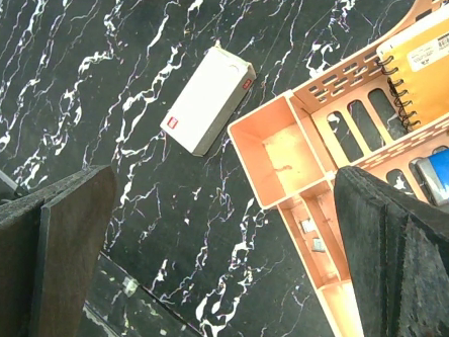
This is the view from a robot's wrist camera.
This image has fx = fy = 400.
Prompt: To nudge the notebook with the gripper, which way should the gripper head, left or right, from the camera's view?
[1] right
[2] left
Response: 1

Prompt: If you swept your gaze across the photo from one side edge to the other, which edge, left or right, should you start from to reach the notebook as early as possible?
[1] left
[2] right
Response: 2

